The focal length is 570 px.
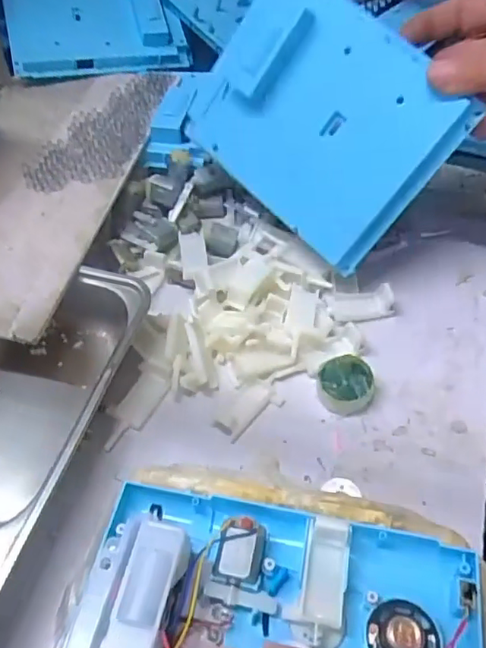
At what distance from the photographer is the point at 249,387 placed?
0.35m

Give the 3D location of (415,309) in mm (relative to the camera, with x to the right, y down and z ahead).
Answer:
(116, -10, 386)

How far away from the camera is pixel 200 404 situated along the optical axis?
348mm

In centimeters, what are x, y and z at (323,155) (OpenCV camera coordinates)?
(5.0, -10.4, 35.1)

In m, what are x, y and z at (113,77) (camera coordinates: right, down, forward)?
(-0.116, -0.222, 0.502)

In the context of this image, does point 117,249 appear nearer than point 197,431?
No

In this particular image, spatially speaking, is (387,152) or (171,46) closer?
(387,152)

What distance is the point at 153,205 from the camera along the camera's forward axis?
1.427ft

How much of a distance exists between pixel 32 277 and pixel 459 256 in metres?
0.29

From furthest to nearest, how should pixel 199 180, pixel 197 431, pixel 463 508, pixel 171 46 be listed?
pixel 171 46 > pixel 199 180 > pixel 197 431 > pixel 463 508

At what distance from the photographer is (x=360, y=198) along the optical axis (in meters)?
0.34

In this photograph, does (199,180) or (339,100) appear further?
(199,180)

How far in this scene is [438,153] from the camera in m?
0.33

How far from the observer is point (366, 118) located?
0.34 meters

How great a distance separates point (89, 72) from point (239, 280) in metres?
0.27

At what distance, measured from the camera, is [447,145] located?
0.32m

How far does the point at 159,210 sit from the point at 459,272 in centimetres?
22.4

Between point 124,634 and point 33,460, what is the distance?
134 mm

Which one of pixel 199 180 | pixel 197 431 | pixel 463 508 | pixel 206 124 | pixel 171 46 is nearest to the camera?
pixel 463 508

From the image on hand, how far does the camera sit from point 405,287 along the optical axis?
0.40 meters

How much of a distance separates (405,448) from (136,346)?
17.3cm

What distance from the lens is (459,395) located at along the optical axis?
34.6cm
